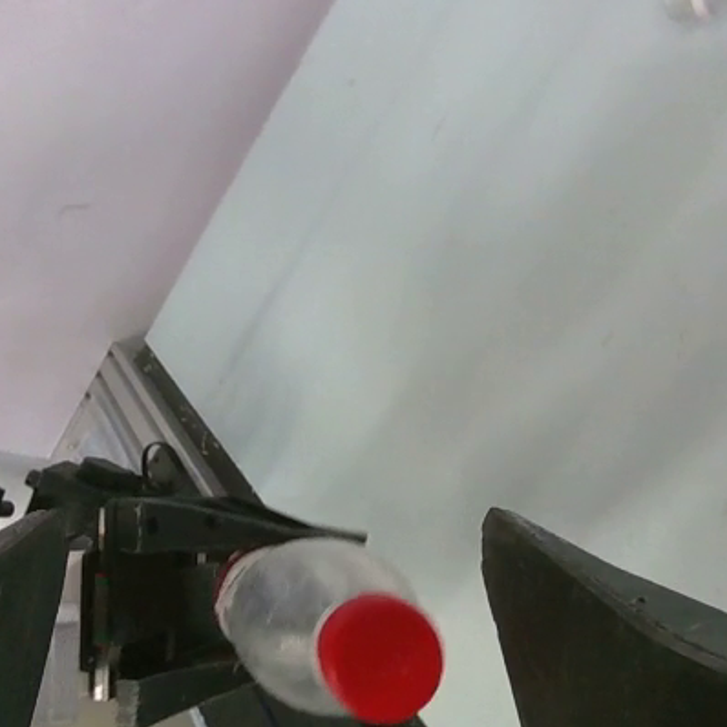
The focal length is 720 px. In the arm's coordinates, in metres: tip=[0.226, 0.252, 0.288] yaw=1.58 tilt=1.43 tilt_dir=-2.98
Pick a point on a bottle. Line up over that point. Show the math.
Bottle: pixel (320, 620)
Where the gripper would land: (717, 672)
Offset right in the picture ≈ -0.038 m
Offset up in the picture ≈ -0.005 m (as if seen from straight overhead; perspective puts the point's pixel above the landing spot)
Picture right, in the arm's axes = (cos(yaw), sin(yaw)) = (cos(1.58), sin(1.58)) = (-0.009, 1.000)
Picture up, in the arm's axes = (-sin(yaw), cos(yaw)) = (-1.000, -0.009)
Move = offset right × picture right + offset up × picture up = -0.038 × (-0.009, 1.000) + (-0.005) × (-1.000, -0.009) = (0.005, -0.038) m
New position = tip + move = (0.226, 0.252) + (0.005, -0.038) = (0.231, 0.214) m
Distance to move = √(0.005² + (-0.038)²) = 0.038 m
Lined up to begin with (within 0.02 m)? 0.038 ≥ 0.02, so no
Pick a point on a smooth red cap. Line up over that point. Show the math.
Smooth red cap: pixel (382, 662)
Where the gripper would land: (717, 672)
Offset right in the picture ≈ -0.016 m
Offset up in the picture ≈ -0.019 m
Picture right, in the arm's axes = (cos(yaw), sin(yaw)) = (cos(1.58), sin(1.58)) = (-0.009, 1.000)
Picture up, in the arm's axes = (-sin(yaw), cos(yaw)) = (-1.000, -0.009)
Move = offset right × picture right + offset up × picture up = -0.016 × (-0.009, 1.000) + (-0.019) × (-1.000, -0.009) = (0.019, -0.016) m
New position = tip + move = (0.226, 0.252) + (0.019, -0.016) = (0.245, 0.236) m
Distance to move = √(0.019² + (-0.016)²) = 0.025 m
Lined up to begin with (within 0.02 m)? 0.025 ≥ 0.02, so no
